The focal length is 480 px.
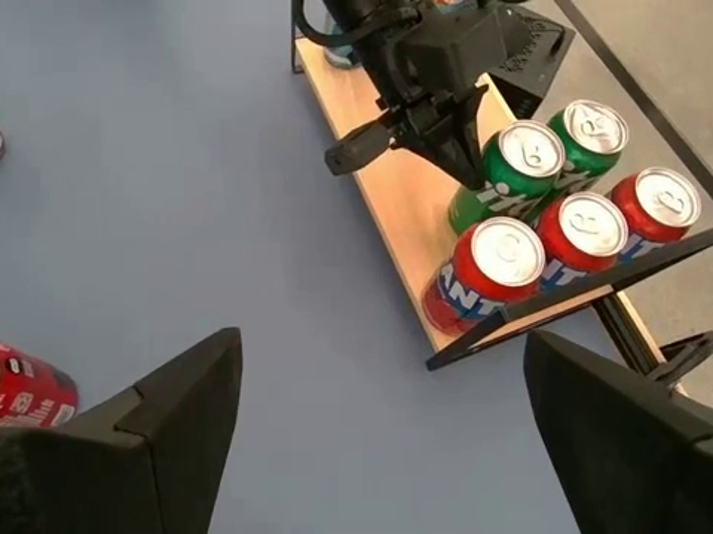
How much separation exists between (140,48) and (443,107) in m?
0.434

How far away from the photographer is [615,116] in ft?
1.365

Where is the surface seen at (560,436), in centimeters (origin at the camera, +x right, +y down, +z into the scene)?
(3.9, 3.2, 9.1)

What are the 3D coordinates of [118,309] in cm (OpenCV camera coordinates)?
(-22.9, 4.1, 45.4)

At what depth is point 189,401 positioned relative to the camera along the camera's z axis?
7.1cm

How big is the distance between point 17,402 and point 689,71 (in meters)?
2.452

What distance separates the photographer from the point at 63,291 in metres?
0.454

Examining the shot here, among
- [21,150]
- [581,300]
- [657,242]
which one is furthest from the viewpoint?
[21,150]

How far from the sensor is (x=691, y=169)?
5.734ft

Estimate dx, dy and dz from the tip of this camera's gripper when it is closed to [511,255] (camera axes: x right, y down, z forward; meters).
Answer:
(0.103, -0.027, 0.237)

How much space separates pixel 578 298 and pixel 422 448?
20.6 centimetres

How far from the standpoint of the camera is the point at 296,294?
0.486 m

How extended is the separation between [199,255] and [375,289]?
183mm

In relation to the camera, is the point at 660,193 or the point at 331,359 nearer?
the point at 660,193

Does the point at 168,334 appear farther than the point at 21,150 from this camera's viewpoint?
No

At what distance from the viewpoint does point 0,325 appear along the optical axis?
0.433 meters

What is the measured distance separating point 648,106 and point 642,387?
7.110 feet

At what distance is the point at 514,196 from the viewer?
40.3cm

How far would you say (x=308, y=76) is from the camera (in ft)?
1.823

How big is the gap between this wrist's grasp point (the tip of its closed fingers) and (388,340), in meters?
0.376

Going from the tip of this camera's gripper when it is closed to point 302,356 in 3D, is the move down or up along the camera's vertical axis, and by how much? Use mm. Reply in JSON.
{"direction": "down", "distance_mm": 68}

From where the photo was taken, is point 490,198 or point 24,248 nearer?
point 490,198

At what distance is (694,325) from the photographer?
1469mm

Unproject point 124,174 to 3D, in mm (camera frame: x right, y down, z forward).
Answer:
(-254, -101, 516)

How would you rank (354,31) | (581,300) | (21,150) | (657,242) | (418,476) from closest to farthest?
(354,31)
(657,242)
(418,476)
(581,300)
(21,150)

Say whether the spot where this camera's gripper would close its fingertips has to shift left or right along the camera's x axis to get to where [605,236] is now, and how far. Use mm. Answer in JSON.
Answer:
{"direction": "right", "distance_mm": 179}

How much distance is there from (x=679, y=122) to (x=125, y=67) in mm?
1991
